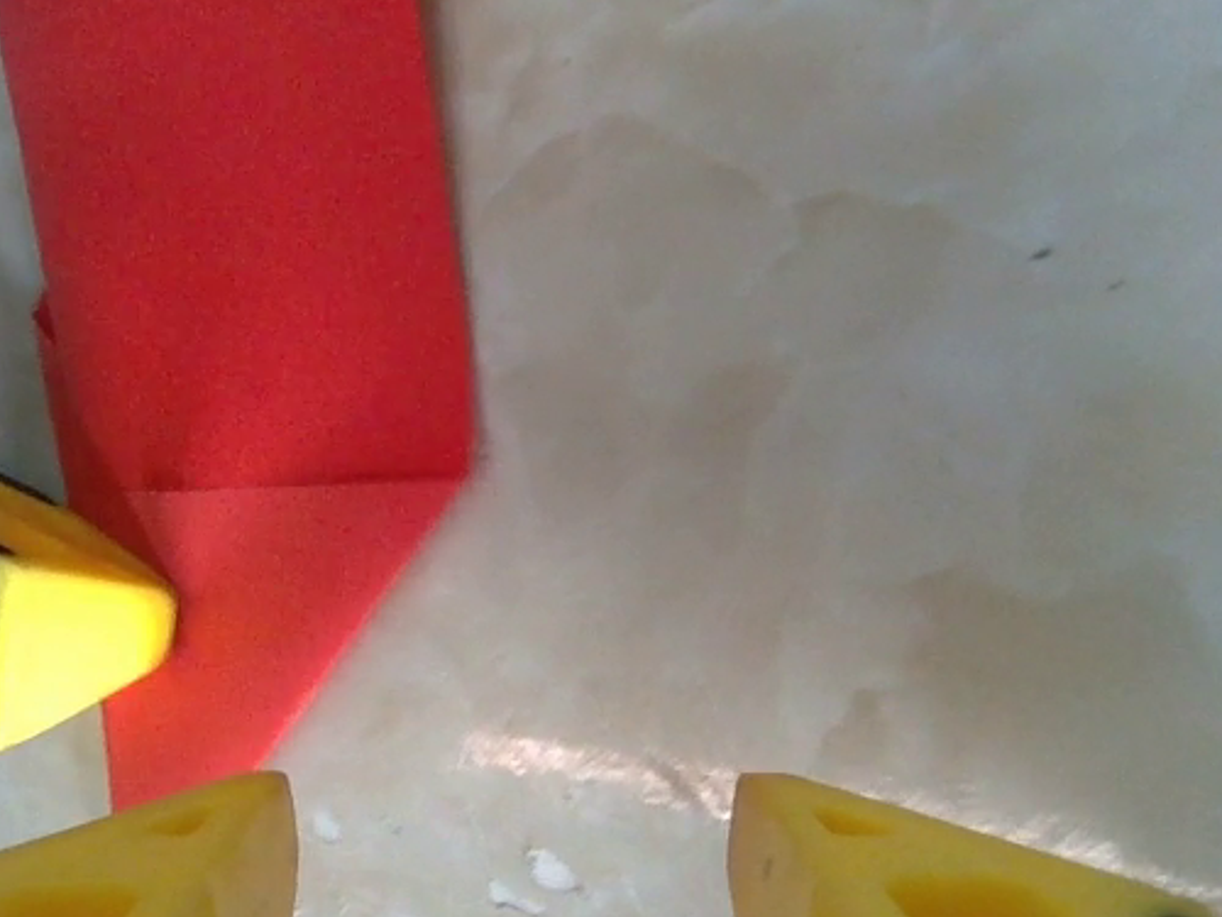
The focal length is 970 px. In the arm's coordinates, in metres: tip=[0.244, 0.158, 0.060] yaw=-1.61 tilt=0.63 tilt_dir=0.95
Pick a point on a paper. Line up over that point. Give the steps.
Paper: pixel (252, 255)
Spot straight below the gripper: (698, 668)
Offset right in the picture ≈ -0.081 m
Offset up in the picture ≈ 0.061 m
Picture right, in the arm's axes = (cos(yaw), sin(yaw)) = (cos(-1.61), sin(-1.61)) = (-0.039, -0.999)
Picture up, in the arm's axes = (-sin(yaw), cos(yaw)) = (0.999, -0.039)
Move = offset right × picture right + offset up × picture up = -0.081 × (-0.039, -0.999) + 0.061 × (0.999, -0.039) = (0.064, 0.079) m
Target = tip + move = (0.244, 0.158) + (0.064, 0.079) = (0.308, 0.237) m
Distance to move = √(0.064² + 0.079²) = 0.102 m
Already lined up (within 0.02 m)? 0.102 ≥ 0.02, so no
